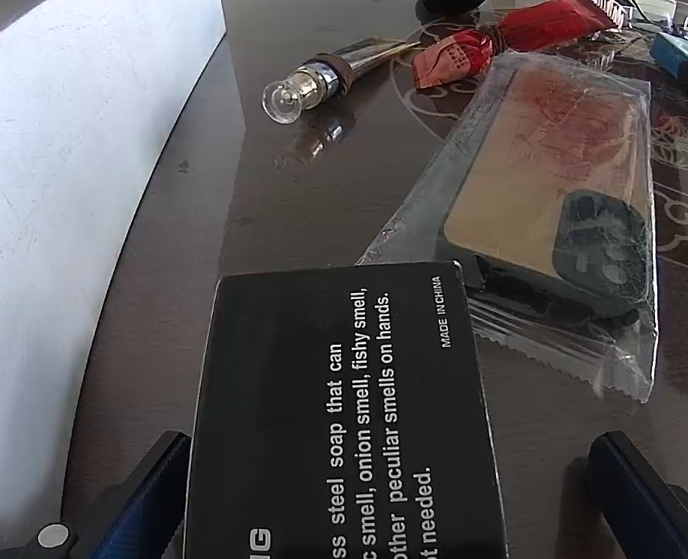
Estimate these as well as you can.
In terms of distance from the camera, does the point at x=172, y=462 exceed the point at x=578, y=171? (yes/no) no
If I'm looking through this camera, how far away is the point at x=109, y=59? 15.3 cm
Report the depth value at the point at x=275, y=105. 19.8 cm
Which is further into the scene, the point at x=72, y=125 or the point at x=291, y=140? the point at x=291, y=140
What depth does the camera see the point at x=265, y=213 at? 17.6 cm
